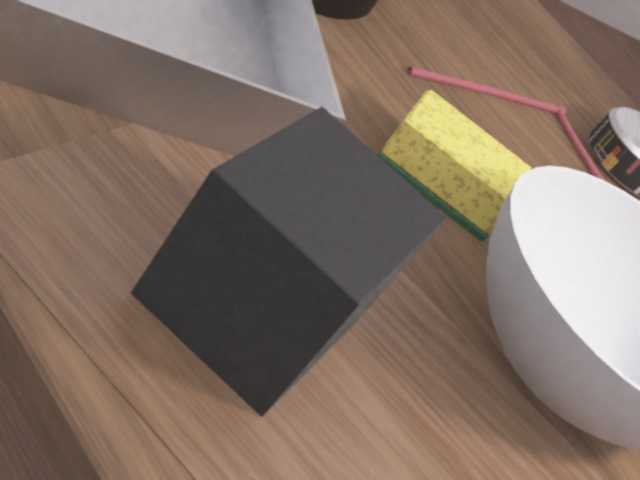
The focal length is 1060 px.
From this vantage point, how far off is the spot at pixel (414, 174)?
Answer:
Roughly 68.7 centimetres.
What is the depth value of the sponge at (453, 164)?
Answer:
Roughly 67.4 centimetres.
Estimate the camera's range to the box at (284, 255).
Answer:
Roughly 44.2 centimetres.
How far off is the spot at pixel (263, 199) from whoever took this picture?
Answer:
Roughly 44.6 centimetres.
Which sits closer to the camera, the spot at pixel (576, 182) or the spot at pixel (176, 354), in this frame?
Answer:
The spot at pixel (176, 354).
